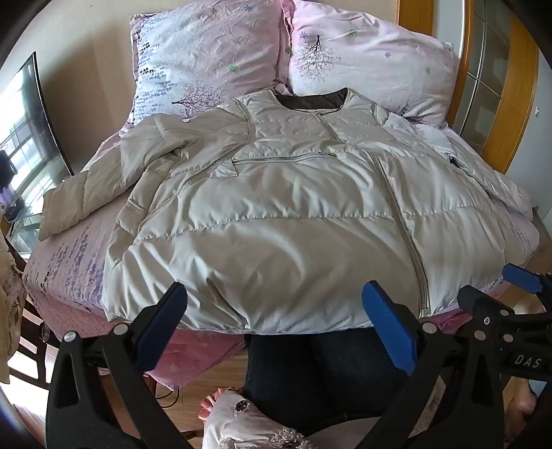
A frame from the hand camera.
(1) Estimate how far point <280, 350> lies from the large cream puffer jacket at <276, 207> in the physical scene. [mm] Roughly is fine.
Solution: 314 mm
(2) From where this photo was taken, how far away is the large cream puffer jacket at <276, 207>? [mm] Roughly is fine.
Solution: 197 mm
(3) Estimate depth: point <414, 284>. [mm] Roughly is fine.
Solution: 151 mm
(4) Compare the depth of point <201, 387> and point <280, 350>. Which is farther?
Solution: point <201, 387>
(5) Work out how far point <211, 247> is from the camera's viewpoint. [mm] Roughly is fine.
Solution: 165 mm
